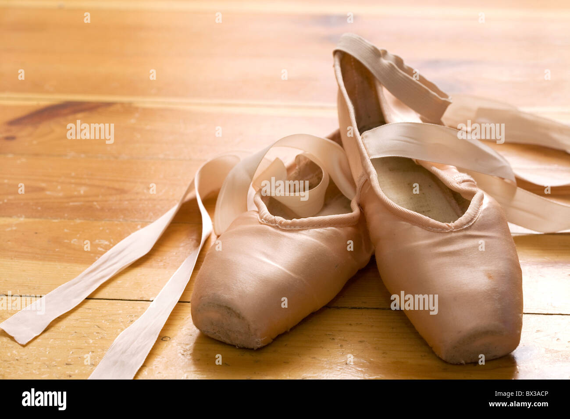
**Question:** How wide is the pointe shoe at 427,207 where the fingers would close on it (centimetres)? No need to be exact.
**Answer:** 7 cm

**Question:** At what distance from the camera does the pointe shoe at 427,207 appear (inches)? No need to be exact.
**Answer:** 18 in

